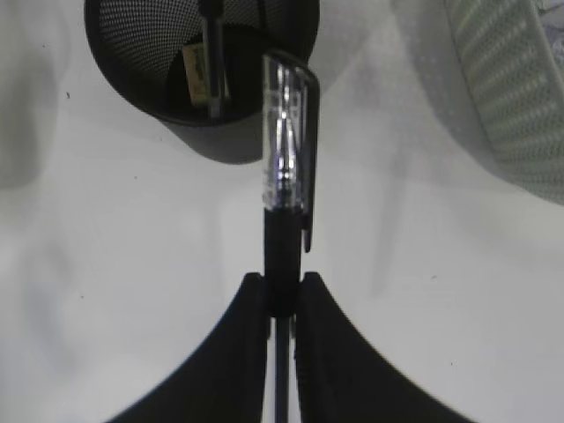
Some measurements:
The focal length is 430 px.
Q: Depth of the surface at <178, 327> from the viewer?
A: 247 millimetres
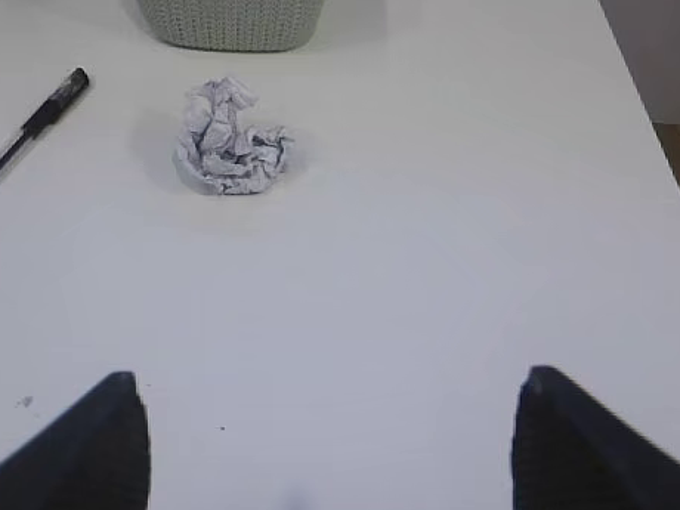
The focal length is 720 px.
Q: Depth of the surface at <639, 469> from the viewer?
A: 86 millimetres
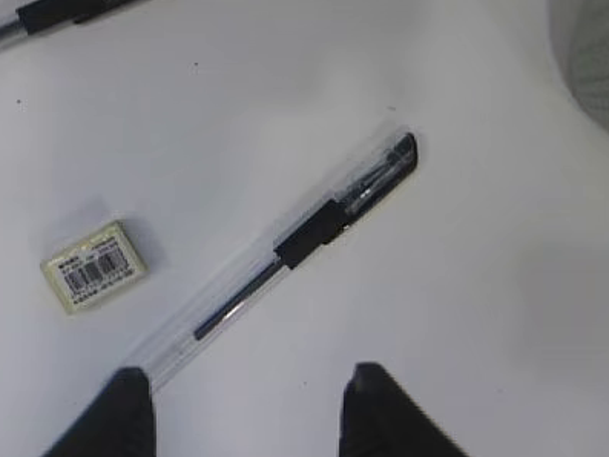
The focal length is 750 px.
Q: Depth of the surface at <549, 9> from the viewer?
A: 300 millimetres
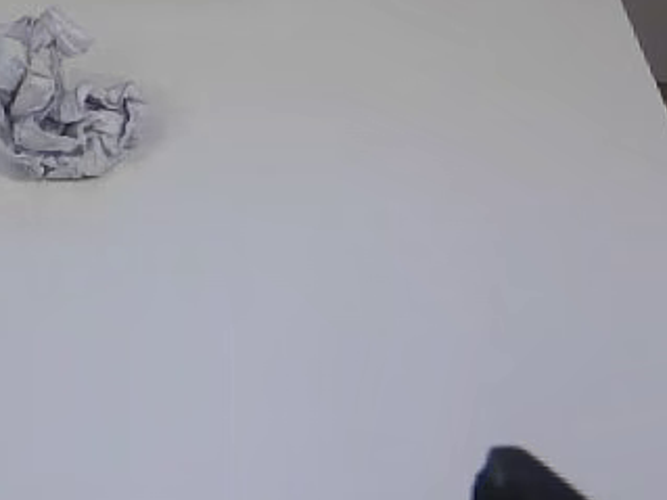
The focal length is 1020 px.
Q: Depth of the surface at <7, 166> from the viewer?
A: 433 millimetres
